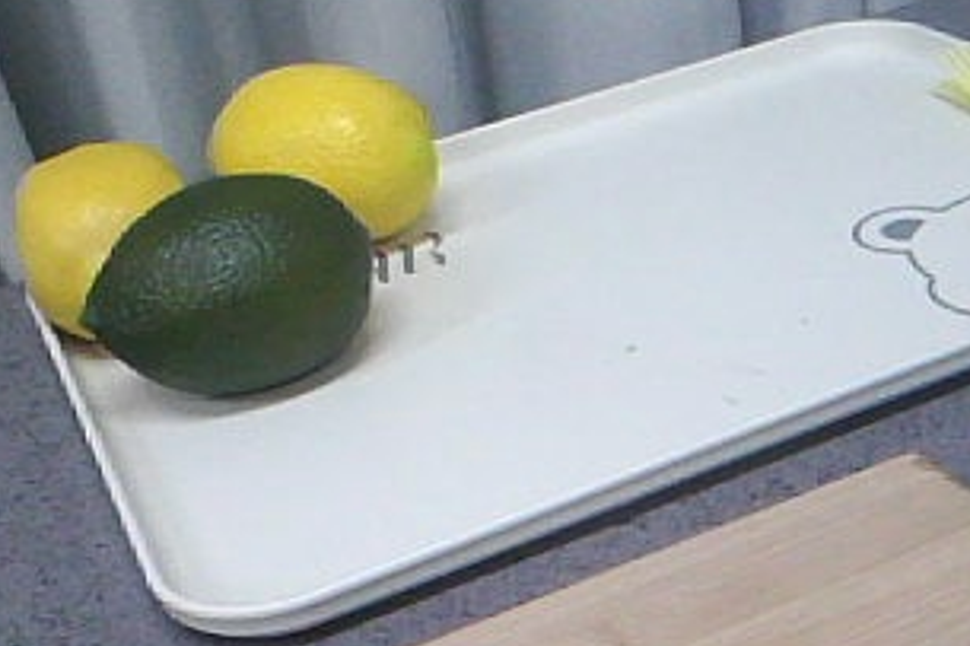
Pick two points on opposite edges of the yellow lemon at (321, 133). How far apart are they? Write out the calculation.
Real size: about 7.6 cm
Endpoints: (232, 96), (438, 182)
Size in pixels = sqrt((438 - 232)^2 + (182 - 96)^2) = 223 px
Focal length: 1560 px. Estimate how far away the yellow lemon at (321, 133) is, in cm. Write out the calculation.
Distance = focal length * real size / size in pixels = 1560 * 7.6 / 223 = 53.2 cm
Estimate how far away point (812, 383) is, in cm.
44.7
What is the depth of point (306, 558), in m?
0.41
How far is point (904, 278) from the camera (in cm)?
49.1
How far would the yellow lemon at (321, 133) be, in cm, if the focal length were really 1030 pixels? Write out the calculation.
Distance = focal length * real size / size in pixels = 1030 * 7.6 / 223 = 35.1 cm
